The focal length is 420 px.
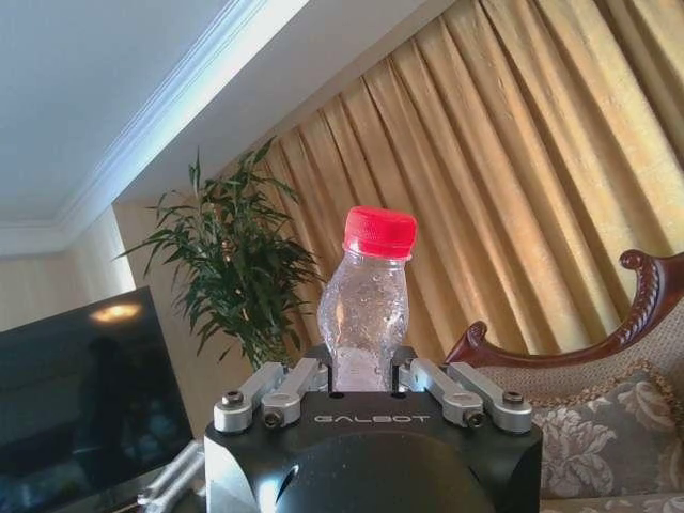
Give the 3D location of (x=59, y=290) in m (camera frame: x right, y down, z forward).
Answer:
(-1.919, 0.215, 2.866)

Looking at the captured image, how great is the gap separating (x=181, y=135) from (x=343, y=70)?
92.9cm

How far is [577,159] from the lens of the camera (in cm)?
180.7

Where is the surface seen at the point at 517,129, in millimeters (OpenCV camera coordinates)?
(843, -604, 1944)

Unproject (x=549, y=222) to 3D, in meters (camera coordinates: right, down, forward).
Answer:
(0.971, -0.166, 1.901)

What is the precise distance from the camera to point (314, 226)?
2.705 m

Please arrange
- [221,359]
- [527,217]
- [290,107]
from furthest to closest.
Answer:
1. [221,359]
2. [290,107]
3. [527,217]

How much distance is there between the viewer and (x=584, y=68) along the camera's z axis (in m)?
1.765

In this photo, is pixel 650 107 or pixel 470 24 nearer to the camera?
pixel 650 107

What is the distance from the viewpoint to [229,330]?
7.240ft

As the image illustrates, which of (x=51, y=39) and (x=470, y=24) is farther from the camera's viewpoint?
(x=470, y=24)

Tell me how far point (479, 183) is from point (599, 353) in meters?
1.012

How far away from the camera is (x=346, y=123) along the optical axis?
2498 mm

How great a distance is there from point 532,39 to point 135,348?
2493 millimetres

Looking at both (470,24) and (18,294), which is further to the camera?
(18,294)

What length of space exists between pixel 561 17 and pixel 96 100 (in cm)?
220.2

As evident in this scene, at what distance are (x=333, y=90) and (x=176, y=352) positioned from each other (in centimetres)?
185.9

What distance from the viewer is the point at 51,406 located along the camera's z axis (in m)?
2.035

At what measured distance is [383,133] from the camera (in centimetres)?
236.9

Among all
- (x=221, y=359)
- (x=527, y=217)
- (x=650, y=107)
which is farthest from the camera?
(x=221, y=359)

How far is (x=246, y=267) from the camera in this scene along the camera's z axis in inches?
79.03

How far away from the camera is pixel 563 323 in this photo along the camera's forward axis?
6.212ft

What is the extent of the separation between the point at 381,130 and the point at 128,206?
1693 millimetres
